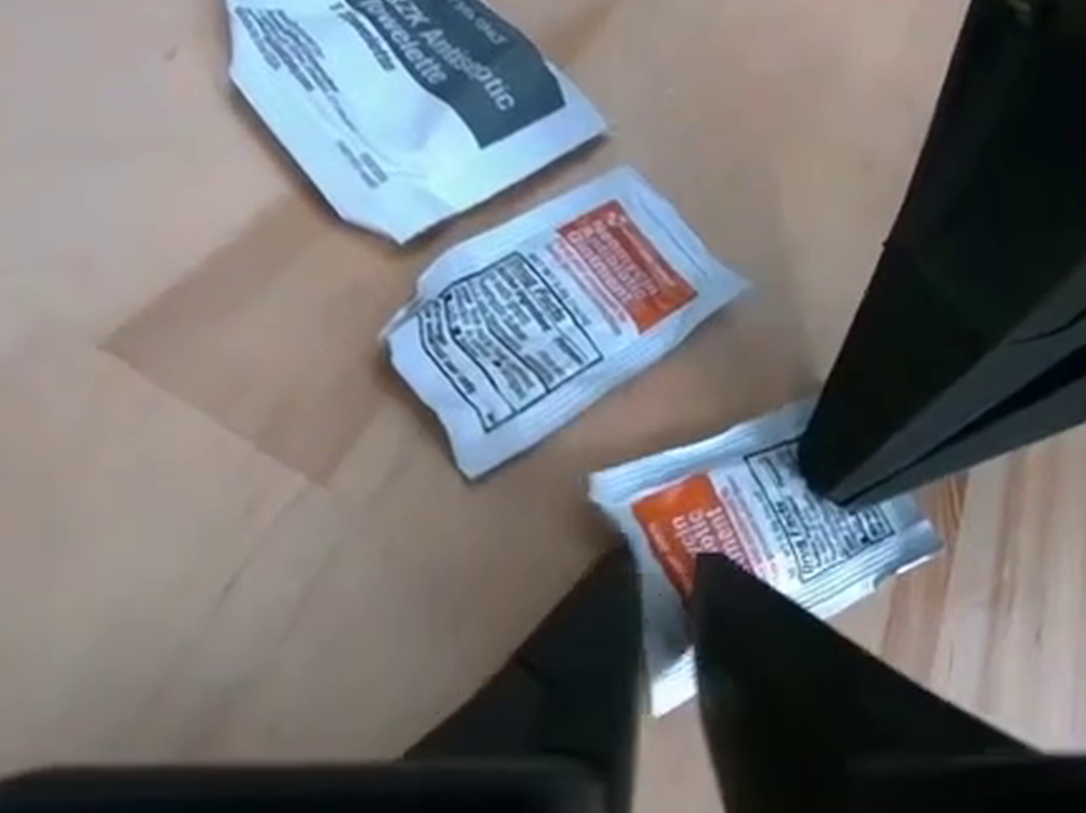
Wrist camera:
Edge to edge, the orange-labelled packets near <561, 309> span 3 centimeters.
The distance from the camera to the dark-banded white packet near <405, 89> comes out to 13 centimeters.
